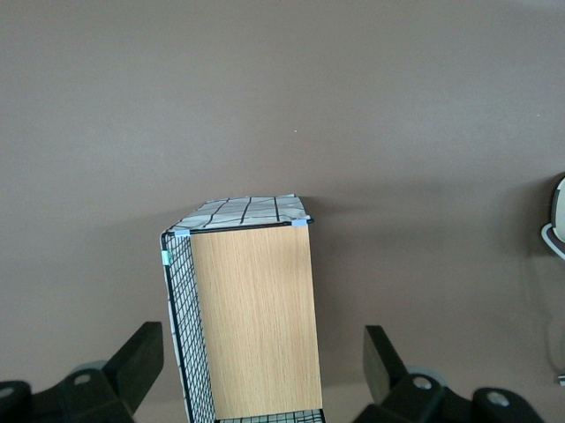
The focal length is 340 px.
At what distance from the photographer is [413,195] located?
0.585 meters

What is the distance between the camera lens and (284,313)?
0.424 metres

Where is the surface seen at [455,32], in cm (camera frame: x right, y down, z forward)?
(27.3, -29.6, 54.6)

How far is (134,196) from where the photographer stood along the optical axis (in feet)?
1.875

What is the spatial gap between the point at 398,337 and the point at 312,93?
461mm

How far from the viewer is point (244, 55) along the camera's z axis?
542 millimetres

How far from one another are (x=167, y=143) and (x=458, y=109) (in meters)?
0.485

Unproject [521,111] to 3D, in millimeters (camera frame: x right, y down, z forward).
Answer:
(396, -176, 570)

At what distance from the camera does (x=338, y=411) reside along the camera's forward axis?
0.640 meters

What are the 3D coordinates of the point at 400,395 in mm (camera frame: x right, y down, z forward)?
(31, 48, 91)

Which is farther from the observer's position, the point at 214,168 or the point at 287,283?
the point at 214,168

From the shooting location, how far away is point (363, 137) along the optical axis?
569 millimetres

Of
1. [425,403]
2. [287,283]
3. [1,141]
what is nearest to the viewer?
[425,403]

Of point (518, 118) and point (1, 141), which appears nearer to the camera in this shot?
point (1, 141)

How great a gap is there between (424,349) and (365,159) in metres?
0.368

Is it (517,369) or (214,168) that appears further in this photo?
(517,369)

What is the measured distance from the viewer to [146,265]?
23.11 inches

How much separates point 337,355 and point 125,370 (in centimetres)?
56.9

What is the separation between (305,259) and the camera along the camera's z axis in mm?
403

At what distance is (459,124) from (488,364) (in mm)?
446

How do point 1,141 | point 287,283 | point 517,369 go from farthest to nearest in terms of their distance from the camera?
point 517,369, point 1,141, point 287,283

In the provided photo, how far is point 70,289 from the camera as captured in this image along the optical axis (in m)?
0.590

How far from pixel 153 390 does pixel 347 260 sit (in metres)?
0.436
